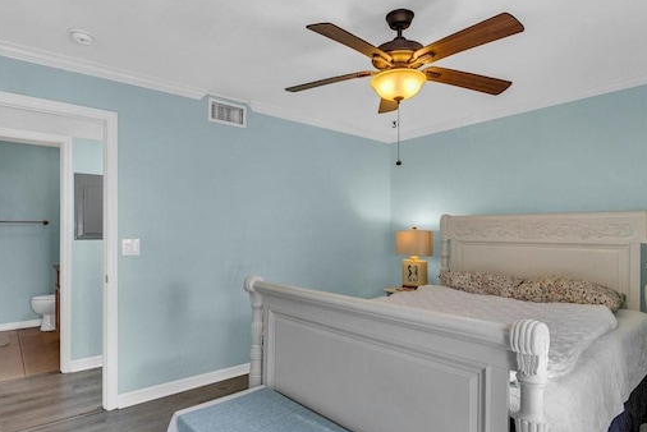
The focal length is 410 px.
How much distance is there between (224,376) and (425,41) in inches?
117

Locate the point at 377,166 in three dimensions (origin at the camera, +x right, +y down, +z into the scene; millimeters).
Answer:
(629, -560, 4765)

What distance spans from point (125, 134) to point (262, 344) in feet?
5.92

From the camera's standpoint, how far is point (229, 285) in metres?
3.49

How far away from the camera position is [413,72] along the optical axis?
6.66 ft

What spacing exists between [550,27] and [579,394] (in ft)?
6.29

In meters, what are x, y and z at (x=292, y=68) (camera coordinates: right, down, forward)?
(-0.22, -1.02, 2.89)

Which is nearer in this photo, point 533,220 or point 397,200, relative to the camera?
point 533,220

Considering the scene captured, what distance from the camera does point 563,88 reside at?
331cm

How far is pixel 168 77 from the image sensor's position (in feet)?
10.0

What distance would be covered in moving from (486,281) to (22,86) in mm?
3607

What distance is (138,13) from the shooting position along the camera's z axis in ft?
7.24

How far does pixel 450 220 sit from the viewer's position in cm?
407

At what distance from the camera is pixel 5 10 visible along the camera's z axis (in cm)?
219

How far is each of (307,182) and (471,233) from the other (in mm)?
1649

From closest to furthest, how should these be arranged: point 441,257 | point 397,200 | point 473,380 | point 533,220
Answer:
point 473,380
point 533,220
point 441,257
point 397,200

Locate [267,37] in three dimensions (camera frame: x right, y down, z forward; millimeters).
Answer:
(-326, -1041, 2458)

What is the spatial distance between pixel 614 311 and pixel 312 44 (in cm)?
269

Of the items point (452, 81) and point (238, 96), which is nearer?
point (452, 81)

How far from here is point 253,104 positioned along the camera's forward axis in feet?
12.0

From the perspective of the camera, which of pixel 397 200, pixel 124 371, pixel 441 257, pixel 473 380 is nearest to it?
pixel 473 380

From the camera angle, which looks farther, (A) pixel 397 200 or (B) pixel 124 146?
(A) pixel 397 200

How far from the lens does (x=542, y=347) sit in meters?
1.18
